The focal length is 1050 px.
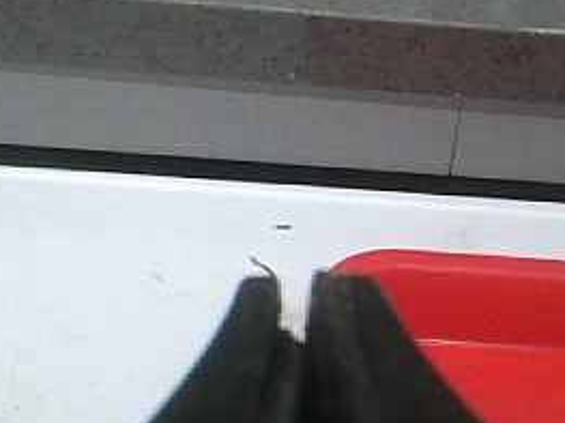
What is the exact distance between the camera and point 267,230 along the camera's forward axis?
1.664ft

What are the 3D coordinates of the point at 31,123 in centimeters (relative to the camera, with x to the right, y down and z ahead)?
(-12.9, -4.5, 54.4)

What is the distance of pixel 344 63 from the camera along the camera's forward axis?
1.701 ft

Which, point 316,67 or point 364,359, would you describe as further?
point 316,67

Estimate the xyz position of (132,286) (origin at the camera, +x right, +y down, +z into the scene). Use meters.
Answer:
(-0.064, 0.032, 0.459)

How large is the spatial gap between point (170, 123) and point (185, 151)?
0.019 metres

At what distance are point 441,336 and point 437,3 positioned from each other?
18.5 centimetres

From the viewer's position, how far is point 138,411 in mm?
391

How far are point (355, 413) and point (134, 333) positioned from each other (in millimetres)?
346

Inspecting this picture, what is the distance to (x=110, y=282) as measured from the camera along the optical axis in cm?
45.9

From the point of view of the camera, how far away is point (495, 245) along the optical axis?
0.512 metres

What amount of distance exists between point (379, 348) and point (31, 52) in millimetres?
445

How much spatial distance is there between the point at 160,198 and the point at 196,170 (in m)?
0.038

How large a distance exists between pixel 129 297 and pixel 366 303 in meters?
0.346

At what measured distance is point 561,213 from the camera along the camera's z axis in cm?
54.8

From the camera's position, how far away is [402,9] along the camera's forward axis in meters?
0.518

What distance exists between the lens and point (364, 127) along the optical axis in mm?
543

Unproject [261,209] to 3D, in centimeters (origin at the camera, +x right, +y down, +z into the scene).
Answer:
(-1.1, -0.1, 52.5)

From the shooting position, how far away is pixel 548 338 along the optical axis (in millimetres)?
437

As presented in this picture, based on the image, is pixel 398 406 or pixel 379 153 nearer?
pixel 398 406
